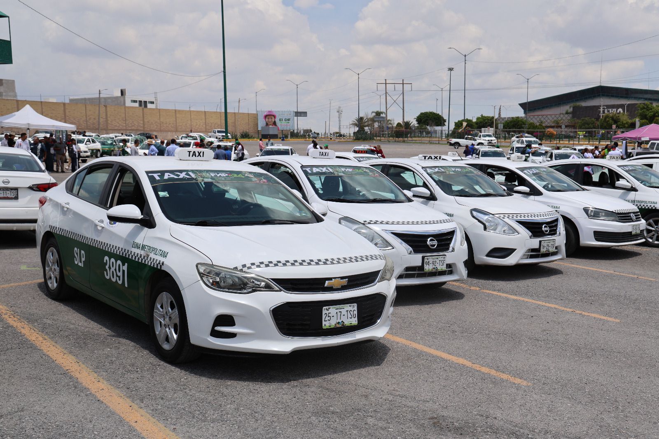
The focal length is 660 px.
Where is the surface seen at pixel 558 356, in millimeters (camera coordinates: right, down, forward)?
(2018, 1202, 5809)

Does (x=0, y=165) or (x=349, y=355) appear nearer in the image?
(x=349, y=355)

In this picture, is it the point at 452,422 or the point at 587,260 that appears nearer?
the point at 452,422

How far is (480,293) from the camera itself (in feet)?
27.8

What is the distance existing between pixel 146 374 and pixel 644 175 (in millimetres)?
11893

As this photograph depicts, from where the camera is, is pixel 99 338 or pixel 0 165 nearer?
pixel 99 338

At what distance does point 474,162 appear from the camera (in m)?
12.3

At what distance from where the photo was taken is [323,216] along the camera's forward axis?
6.70 m

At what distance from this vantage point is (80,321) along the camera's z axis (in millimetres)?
6414

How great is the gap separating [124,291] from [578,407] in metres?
3.76

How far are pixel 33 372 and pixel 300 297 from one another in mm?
2103

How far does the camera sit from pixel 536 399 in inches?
187

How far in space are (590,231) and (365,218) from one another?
5102mm

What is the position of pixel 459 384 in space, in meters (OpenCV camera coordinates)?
(0.99, 1.25, 5.00)

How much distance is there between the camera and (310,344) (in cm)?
487

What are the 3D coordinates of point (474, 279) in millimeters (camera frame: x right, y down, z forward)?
(2057, 851, 9375)

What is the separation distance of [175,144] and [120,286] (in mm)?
22147

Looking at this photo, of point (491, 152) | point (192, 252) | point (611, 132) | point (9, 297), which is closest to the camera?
point (192, 252)

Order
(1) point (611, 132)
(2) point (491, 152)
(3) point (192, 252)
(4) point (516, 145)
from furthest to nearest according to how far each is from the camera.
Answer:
(1) point (611, 132) > (4) point (516, 145) > (2) point (491, 152) > (3) point (192, 252)

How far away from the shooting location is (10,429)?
397 cm

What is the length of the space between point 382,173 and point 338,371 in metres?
5.21

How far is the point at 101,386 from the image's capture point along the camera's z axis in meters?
4.71

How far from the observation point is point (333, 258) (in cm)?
508
